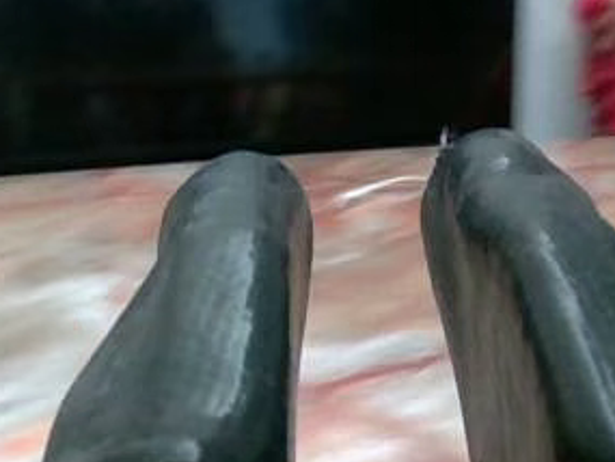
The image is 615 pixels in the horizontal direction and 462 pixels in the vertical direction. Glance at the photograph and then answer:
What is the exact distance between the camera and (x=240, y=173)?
85 mm

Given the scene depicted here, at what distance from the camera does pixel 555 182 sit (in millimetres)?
81

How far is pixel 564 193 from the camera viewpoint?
0.079m

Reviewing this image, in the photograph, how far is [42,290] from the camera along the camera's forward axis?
25.96 inches

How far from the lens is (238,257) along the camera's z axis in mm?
72
